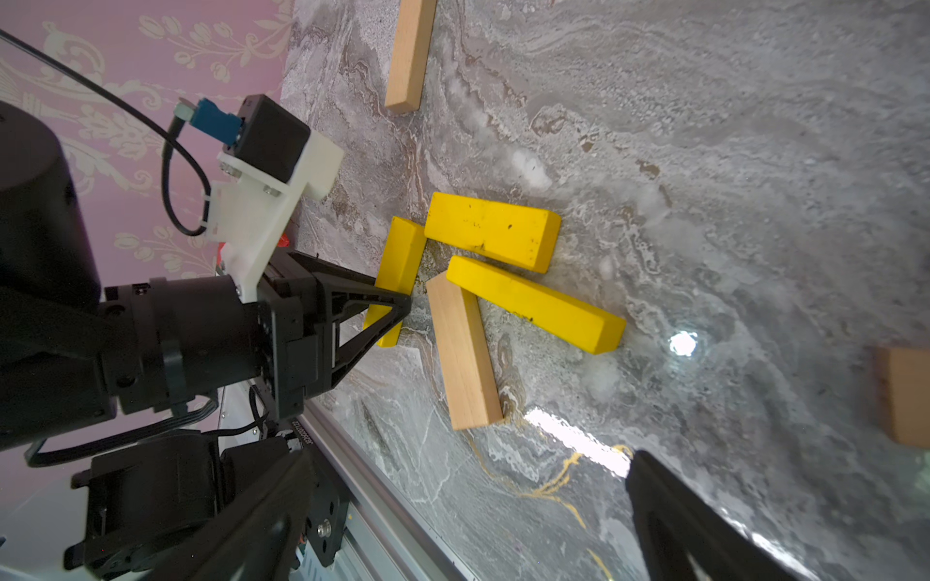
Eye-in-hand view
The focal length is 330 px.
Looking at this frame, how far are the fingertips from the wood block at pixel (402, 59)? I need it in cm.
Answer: 27.4cm
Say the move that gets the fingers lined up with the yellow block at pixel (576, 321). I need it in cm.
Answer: right by 4.5cm, up by 1.5cm
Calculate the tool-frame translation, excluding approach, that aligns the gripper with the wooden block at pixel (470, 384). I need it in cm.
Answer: right by 0.2cm, down by 4.5cm
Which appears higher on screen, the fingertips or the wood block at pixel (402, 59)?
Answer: the wood block at pixel (402, 59)
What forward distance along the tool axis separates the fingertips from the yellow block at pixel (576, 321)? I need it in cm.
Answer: 5.2cm
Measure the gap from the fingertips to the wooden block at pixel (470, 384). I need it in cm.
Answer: 9.5cm
